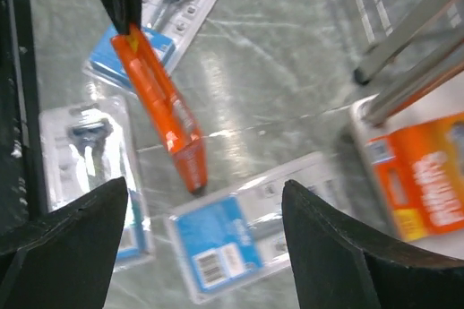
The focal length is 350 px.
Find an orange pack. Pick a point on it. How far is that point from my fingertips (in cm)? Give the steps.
Where the fingertips would meet: at (202, 187), depth ≈ 14.9 cm
Orange pack: at (433, 167), depth ≈ 32.1 cm
Ahead = object depth − fingertip depth = 32.1 − 14.9 = 17.2 cm
Right of the fingertips ≈ 20.7 cm
Down from the fingertips ≈ 0.3 cm
Distance = √(ahead² + right² + down²) = √(17.2² + 20.7² + 0.3²) = 26.9 cm
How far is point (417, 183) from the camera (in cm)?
31.7
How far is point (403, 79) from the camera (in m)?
0.280
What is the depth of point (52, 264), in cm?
8.4
